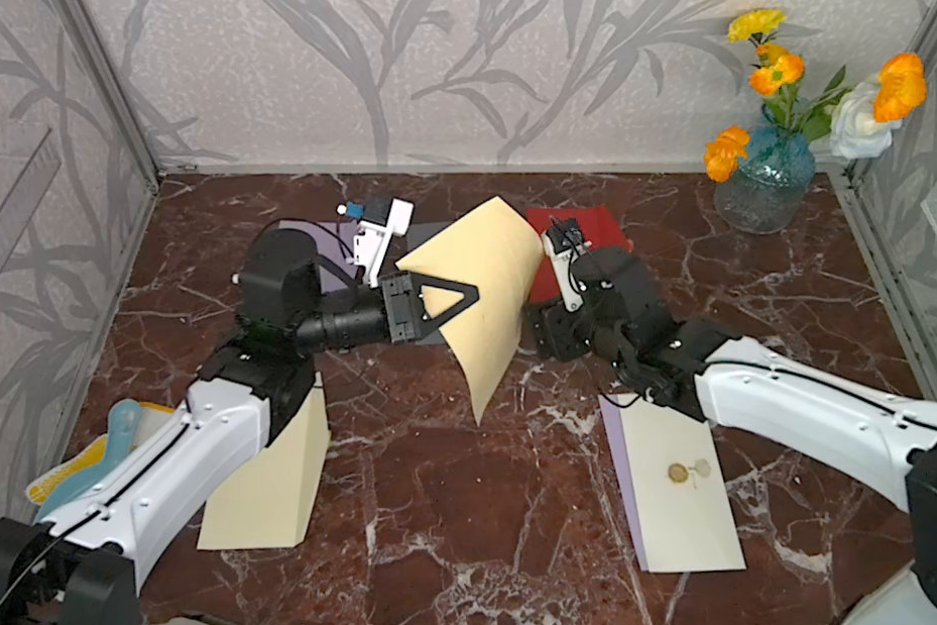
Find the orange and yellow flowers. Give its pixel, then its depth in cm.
(860, 121), 82.9 cm
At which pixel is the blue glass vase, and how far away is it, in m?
(772, 189), 1.075 m
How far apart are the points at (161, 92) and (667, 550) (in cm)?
96.0
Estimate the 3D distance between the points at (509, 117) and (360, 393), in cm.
50.0
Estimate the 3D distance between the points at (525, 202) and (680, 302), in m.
0.29
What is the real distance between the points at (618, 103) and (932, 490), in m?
0.82
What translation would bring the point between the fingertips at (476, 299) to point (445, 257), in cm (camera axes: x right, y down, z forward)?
-3.1, -4.1, 0.3
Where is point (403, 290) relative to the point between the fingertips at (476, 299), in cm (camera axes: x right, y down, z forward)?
-6.6, -1.4, -6.4
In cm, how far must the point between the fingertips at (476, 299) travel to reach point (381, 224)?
12.0
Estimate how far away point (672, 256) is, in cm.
112.6
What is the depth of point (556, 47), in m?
1.10
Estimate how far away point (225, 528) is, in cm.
86.9
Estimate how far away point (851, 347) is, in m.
1.02
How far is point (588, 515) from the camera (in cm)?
87.6
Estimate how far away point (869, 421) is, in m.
0.51
